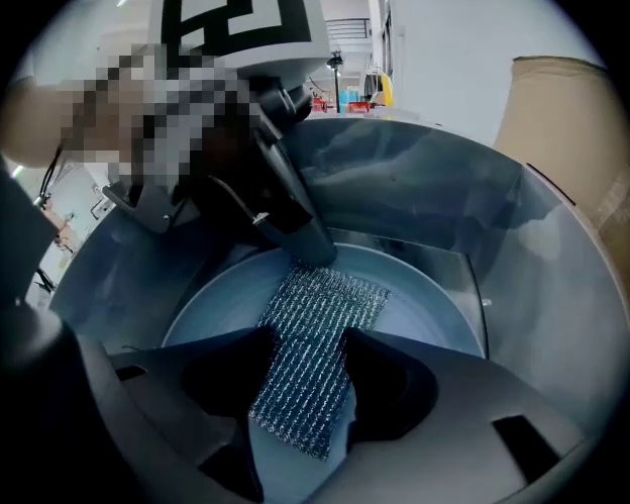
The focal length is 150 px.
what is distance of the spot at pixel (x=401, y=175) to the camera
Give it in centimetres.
11.9 centimetres.

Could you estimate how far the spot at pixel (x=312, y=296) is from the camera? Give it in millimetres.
111 millimetres.

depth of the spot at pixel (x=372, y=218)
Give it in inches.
6.6 inches.

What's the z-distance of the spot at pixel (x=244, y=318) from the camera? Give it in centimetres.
12.8 centimetres.

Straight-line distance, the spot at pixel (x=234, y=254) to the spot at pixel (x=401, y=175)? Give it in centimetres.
20.3 centimetres.

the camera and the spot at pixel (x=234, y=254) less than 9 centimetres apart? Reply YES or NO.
NO.

